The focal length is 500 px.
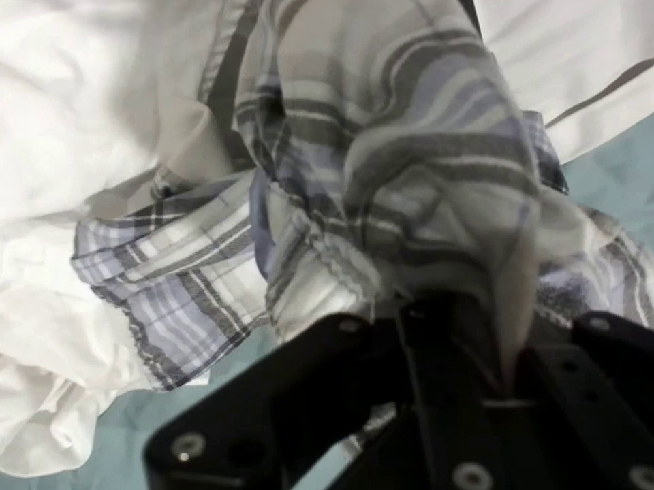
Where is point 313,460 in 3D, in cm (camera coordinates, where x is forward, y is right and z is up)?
(10.8, -0.3, -4.7)

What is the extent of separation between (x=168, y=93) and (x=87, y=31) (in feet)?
0.168

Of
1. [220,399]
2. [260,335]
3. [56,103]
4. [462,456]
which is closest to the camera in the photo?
[462,456]

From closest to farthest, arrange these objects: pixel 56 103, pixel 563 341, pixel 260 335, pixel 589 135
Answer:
pixel 563 341 < pixel 56 103 < pixel 589 135 < pixel 260 335

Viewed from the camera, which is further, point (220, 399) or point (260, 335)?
point (260, 335)

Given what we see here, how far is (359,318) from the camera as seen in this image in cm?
12.3

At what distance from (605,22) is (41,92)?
33.7 cm

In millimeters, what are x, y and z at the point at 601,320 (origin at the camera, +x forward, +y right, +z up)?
(119, 67, -19)

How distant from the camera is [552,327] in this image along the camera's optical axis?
0.403 ft

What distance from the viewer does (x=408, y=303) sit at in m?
0.134

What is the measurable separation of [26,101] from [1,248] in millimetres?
106

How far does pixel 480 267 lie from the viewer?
0.124 metres

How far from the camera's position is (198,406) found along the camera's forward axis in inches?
3.73

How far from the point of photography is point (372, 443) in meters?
0.089

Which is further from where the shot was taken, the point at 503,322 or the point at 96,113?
the point at 96,113

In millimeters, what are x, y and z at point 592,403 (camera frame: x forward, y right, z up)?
(86, 47, -28)

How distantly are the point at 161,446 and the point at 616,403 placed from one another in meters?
0.078

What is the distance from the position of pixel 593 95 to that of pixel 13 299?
1.358 feet

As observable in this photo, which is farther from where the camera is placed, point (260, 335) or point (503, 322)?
point (260, 335)

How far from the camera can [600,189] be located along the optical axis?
36.7 centimetres

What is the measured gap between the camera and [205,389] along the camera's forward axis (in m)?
0.473

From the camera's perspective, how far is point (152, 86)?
0.987 feet
